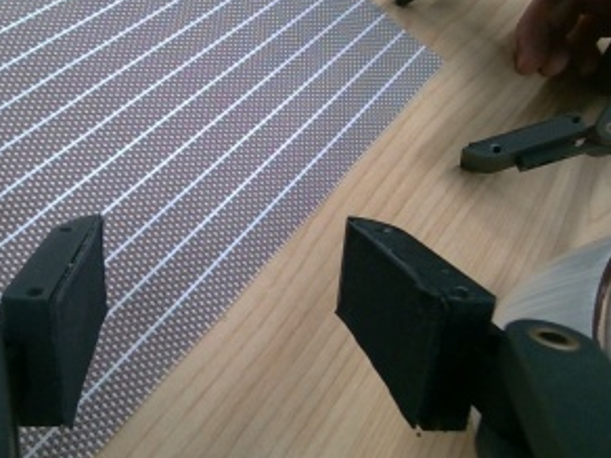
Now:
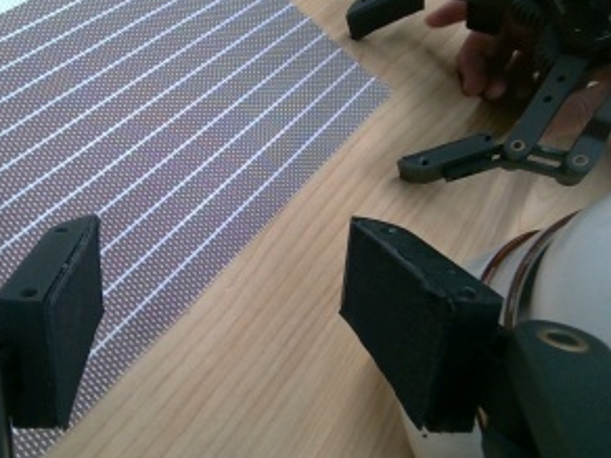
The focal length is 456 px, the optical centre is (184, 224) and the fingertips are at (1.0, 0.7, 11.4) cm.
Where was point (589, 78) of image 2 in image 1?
out of view
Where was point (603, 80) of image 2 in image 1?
out of view
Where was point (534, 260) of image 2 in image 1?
out of view
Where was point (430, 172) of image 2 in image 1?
[501, 161]
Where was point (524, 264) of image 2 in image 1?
out of view
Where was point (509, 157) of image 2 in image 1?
[602, 142]
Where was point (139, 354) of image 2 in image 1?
[169, 368]
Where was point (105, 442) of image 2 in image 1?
out of view
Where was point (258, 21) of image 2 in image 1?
out of view
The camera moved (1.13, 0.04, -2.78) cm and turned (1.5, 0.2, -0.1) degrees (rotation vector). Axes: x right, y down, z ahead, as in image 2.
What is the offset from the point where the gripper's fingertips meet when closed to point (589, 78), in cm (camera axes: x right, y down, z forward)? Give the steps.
In image 1: out of view, so can't triangulate
Depth by eye ≈ 19.4 cm
Right of the camera ≈ 17.4 cm
Down from the camera ≈ -6.3 cm
From the fingertips = (right, down, depth) − fingertips = (17.4, -6.3, 19.4) − (1.0, 0.7, 11.4) = (16.4, -7.0, 8.0) cm
Between the fingers? no
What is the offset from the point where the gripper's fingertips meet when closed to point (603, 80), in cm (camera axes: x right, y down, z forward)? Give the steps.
In image 1: out of view, so can't triangulate
Depth by eye ≈ 19.1 cm
Right of the camera ≈ 17.7 cm
Down from the camera ≈ -6.1 cm
From the fingertips = (right, down, depth) − fingertips = (17.7, -6.1, 19.1) − (1.0, 0.7, 11.4) = (16.7, -6.8, 7.7) cm
Between the fingers? no
